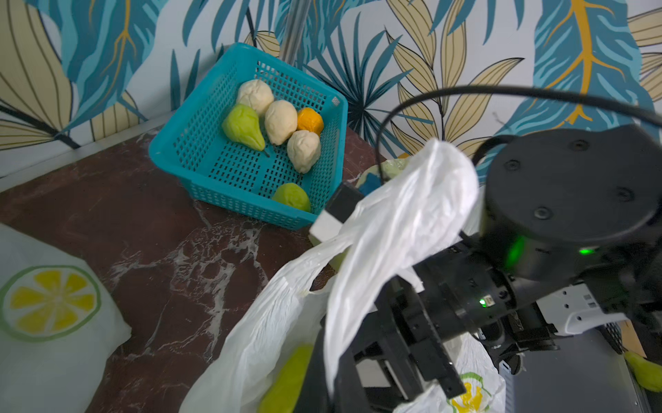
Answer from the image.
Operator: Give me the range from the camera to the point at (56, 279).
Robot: Roughly 214 mm.
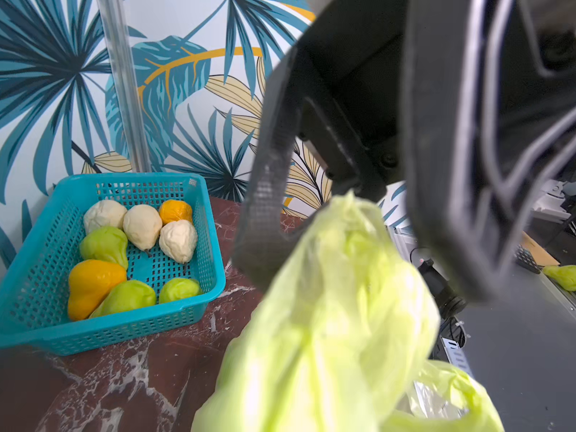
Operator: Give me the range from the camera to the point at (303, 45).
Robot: Roughly 88 mm.
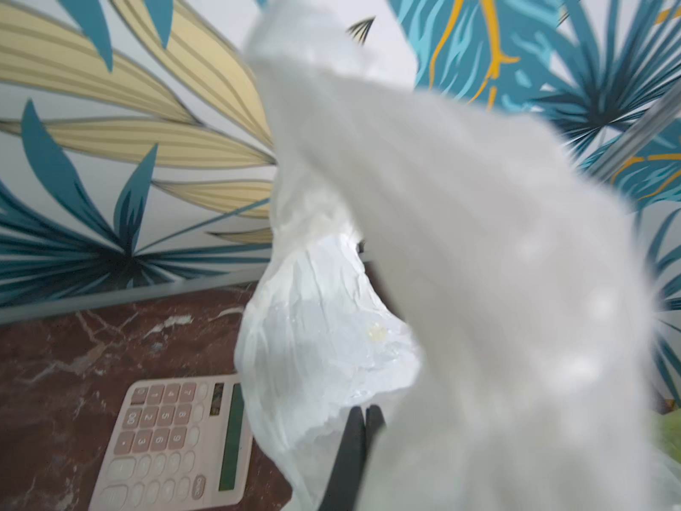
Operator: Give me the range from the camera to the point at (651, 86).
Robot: Roughly 463 mm.
